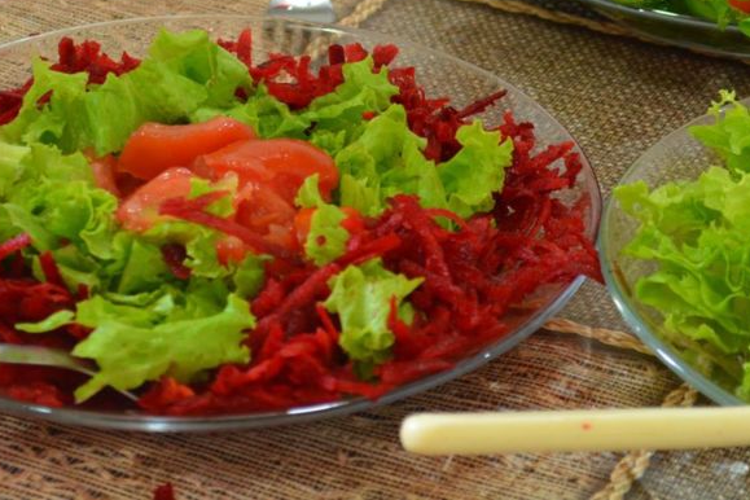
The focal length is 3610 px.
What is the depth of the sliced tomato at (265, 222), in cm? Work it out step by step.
Endpoints: (262, 183), (262, 251)
Actual span ≈ 2.1 cm
Span in pixels = 251 - 183 = 68 px
Distance from the camera = focal length * actual span / span in pixels = 3610 * 2.1 / 68 = 111.5 cm
